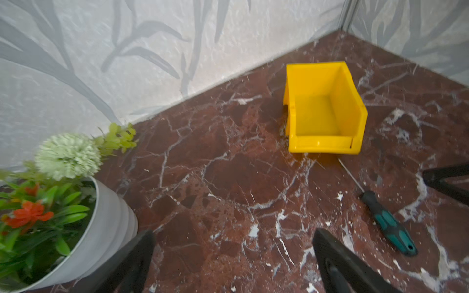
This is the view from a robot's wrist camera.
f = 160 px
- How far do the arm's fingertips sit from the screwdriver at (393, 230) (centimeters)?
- Measured from the fingertips, the screwdriver at (393, 230) is 26.6 centimeters away.
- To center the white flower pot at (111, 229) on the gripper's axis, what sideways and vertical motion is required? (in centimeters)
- To line the gripper up with the white flower pot at (111, 229) in its own frame, it should move 16.6 centimeters to the left and 10.8 centimeters down.
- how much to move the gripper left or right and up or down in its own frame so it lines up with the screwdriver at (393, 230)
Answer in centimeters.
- The alignment correction needed for the screwdriver at (393, 230) in the gripper's frame is 22.3 centimeters to the right and 11.4 centimeters down.
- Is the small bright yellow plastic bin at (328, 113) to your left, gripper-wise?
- Nope
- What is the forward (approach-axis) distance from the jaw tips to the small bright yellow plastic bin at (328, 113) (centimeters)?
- Only counting the approach direction, the small bright yellow plastic bin at (328, 113) is forward of the fingertip plane by 29.9 centimeters.
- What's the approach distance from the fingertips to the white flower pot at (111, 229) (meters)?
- The fingertips would draw level with the white flower pot at (111, 229) after a forward move of 0.088 meters.
